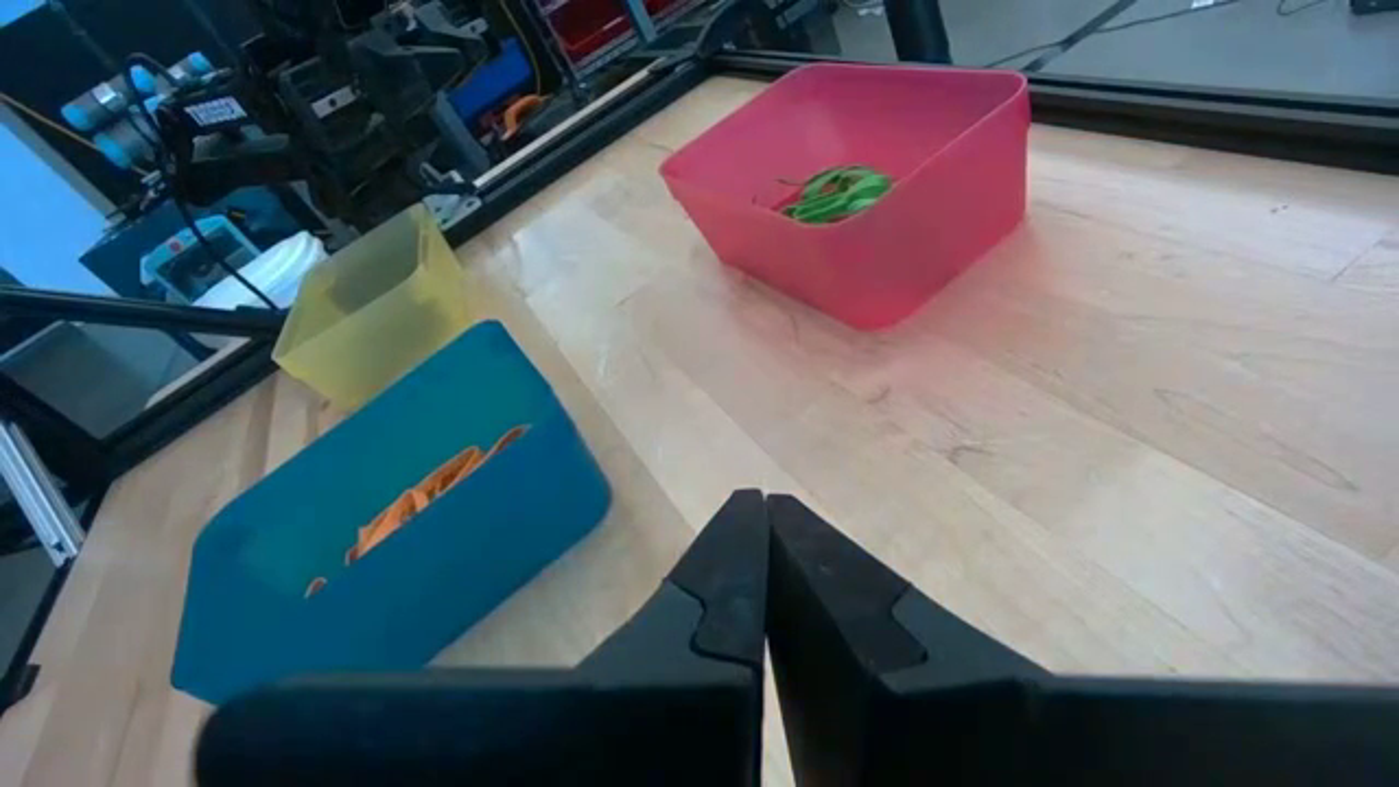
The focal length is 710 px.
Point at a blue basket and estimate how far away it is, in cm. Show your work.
Position in the image: (396, 604)
Edges: (182, 688), (562, 412)
Size in the image = sqrt((562 - 182)^2 + (688 - 412)^2) = 470 px
Physical size: about 17.8 cm
Distance from the camera = focal length * physical size / size in the image = 710 * 17.8 / 470 = 26.9 cm
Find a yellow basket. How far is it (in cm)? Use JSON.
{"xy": [381, 309], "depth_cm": 49.7}
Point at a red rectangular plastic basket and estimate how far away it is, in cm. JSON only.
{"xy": [930, 123], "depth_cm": 38.5}
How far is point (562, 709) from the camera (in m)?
0.035
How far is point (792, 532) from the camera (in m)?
0.089
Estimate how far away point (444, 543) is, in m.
0.278
